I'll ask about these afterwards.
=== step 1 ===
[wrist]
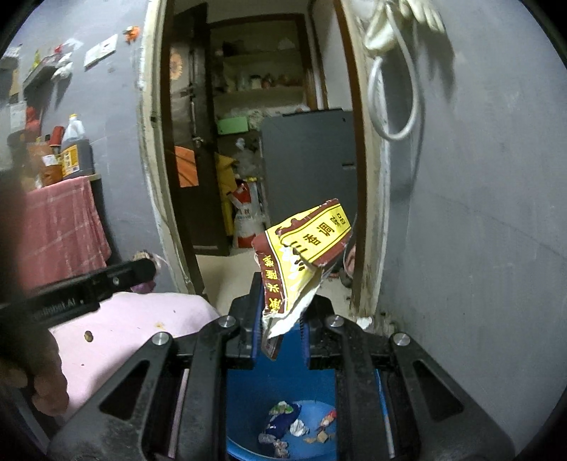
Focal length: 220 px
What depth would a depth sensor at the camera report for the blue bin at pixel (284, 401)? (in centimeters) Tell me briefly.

The camera is 39.4 cm from the blue bin at pixel (284, 401).

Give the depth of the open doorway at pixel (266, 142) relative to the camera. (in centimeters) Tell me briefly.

It's about 91.9 cm away.

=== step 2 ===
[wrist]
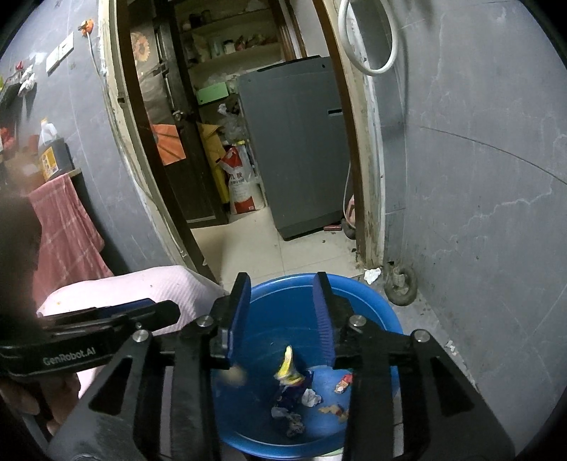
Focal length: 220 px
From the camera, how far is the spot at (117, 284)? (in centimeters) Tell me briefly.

Approximately 27.0 cm.

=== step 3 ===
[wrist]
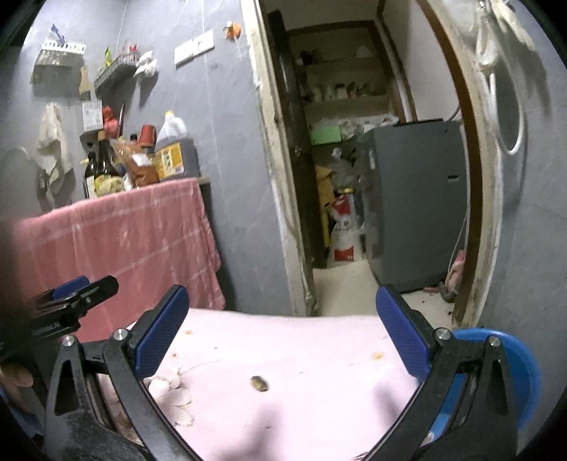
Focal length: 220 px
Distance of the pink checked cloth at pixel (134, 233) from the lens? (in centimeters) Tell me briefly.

Its depth is about 37.6 cm.

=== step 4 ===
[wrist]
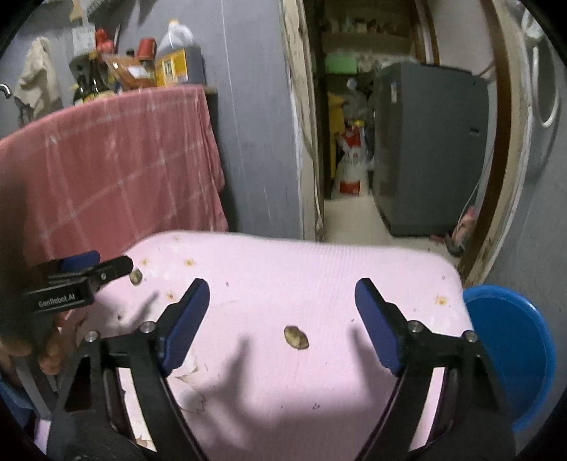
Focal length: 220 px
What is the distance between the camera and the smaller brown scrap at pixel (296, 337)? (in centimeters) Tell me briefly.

15.4 cm from the camera.

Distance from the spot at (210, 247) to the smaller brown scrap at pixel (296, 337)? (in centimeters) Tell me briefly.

16.6 cm or so.

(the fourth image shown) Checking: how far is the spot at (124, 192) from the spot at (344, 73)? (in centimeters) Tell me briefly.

155.7 cm or so.

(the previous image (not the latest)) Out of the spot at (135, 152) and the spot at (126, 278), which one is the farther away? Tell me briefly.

The spot at (135, 152), I'd say.

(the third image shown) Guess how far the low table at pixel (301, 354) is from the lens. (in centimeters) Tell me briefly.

Maybe 23.3 cm.

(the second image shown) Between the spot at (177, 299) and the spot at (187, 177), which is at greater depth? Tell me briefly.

I think the spot at (187, 177).

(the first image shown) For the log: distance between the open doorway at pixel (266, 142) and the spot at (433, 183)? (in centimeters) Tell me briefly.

About 69.7 cm, straight-line.

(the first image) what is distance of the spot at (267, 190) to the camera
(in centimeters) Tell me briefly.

The spot at (267, 190) sits about 99.2 cm away.

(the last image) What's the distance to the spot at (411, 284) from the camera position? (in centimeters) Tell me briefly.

I'd say 17.8 cm.

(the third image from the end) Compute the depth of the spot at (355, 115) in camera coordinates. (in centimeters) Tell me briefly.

57.5 cm, roughly.

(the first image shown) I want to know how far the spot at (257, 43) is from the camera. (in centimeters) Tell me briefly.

Somewhere near 146.8 cm.

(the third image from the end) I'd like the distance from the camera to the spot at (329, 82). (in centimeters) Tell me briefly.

Roughly 81.5 cm from the viewpoint.

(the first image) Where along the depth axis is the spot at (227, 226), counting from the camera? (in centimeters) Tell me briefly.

About 163.1 cm from the camera.

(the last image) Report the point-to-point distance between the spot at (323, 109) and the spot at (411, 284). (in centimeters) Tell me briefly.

Approximately 126.5 cm.

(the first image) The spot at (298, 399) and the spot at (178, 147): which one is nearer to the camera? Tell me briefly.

The spot at (298, 399), by the look of it.

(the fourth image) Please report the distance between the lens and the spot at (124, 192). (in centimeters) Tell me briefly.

The depth is 29.0 cm.

